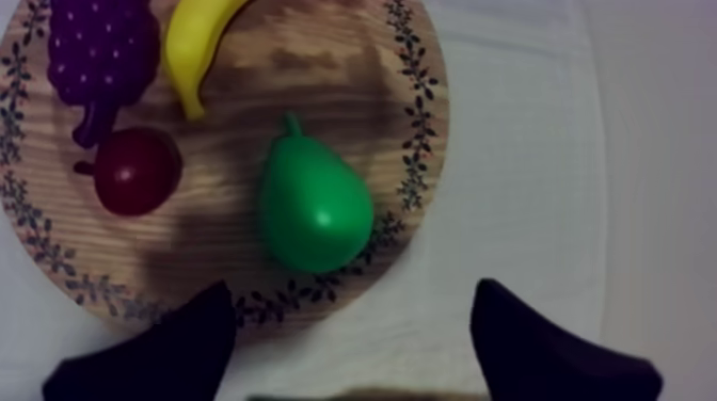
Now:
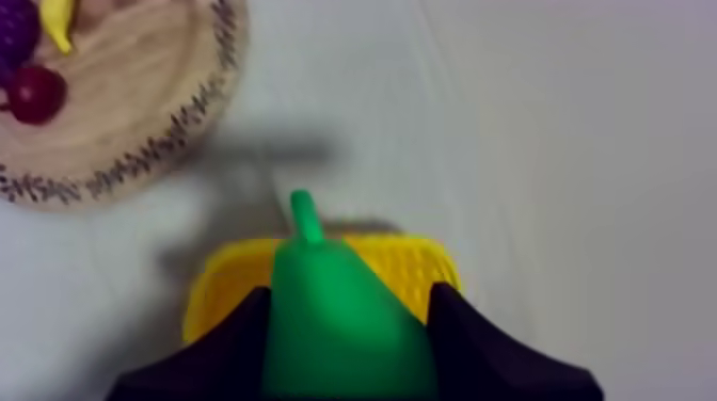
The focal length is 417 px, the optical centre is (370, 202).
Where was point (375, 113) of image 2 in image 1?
[535, 287]
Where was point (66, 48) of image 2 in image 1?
[197, 111]
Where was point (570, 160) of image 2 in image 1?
[688, 374]
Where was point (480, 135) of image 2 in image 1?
[610, 318]
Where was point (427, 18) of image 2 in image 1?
[607, 182]
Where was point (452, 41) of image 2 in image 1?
[623, 216]
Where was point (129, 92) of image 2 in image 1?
hidden
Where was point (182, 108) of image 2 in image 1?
hidden
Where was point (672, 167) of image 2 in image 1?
out of view
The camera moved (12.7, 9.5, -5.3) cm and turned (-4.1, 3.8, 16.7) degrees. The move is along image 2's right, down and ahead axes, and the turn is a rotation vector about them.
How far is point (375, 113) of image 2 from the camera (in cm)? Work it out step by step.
Match in image 1: (535, 287)
Lens distortion: too large to triangulate
Depth by eye ≈ 39.9 cm
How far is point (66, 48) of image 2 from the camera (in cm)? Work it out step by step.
Match in image 1: (197, 111)
Lens distortion: too large to triangulate
Depth by eye ≈ 25.6 cm
